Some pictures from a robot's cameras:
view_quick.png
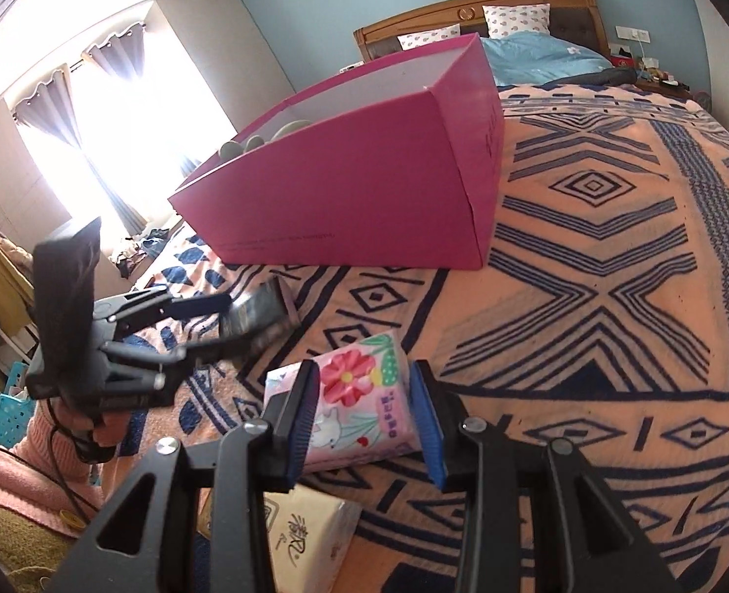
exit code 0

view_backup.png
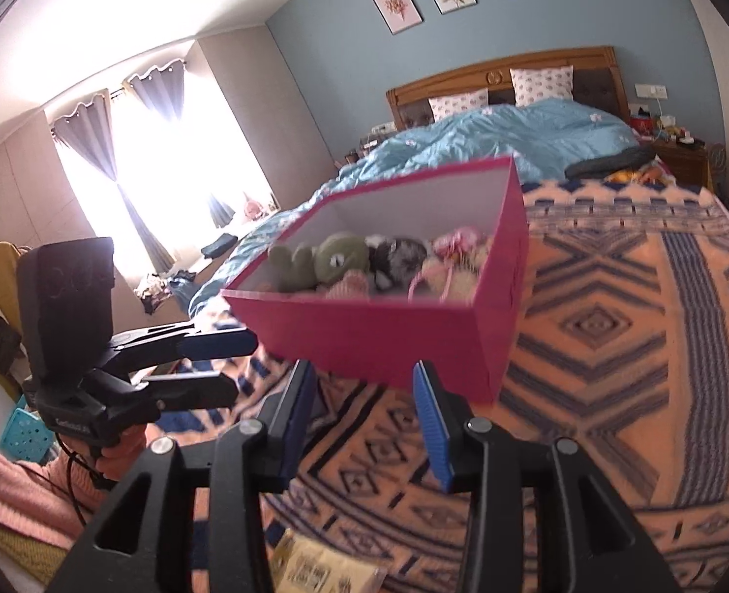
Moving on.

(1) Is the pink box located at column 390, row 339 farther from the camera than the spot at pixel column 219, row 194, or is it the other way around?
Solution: My answer is the spot at pixel column 219, row 194.
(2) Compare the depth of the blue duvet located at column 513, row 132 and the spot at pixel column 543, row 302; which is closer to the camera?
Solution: The spot at pixel column 543, row 302, by the look of it.
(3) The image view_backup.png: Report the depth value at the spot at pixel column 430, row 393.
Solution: It's about 94 mm away.
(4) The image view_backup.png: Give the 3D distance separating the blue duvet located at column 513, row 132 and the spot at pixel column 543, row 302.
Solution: Somewhere around 1329 mm.
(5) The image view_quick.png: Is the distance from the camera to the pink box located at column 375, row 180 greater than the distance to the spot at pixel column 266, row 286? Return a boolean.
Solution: false
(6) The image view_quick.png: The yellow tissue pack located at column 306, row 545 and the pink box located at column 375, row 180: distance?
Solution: roughly 168 mm
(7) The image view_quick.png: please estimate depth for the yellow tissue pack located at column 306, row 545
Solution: That's 86 mm.
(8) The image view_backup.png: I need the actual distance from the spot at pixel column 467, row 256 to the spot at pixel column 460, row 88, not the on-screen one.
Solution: approx 2034 mm
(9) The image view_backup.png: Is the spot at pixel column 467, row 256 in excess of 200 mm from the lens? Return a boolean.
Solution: true
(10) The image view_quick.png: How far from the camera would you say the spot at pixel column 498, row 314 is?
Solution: 145 mm.
